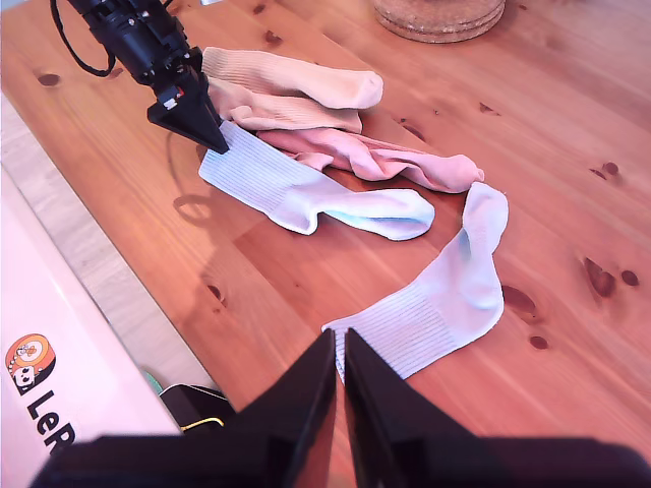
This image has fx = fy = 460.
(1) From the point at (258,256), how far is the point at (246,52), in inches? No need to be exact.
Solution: about 10 inches
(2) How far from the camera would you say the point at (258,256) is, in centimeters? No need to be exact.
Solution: about 43 centimeters
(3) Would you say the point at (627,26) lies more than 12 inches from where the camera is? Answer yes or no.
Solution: yes
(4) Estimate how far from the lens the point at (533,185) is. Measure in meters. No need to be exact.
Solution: about 0.47 meters
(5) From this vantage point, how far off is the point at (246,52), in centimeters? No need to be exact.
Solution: about 54 centimeters
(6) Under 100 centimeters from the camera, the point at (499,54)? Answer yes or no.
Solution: yes
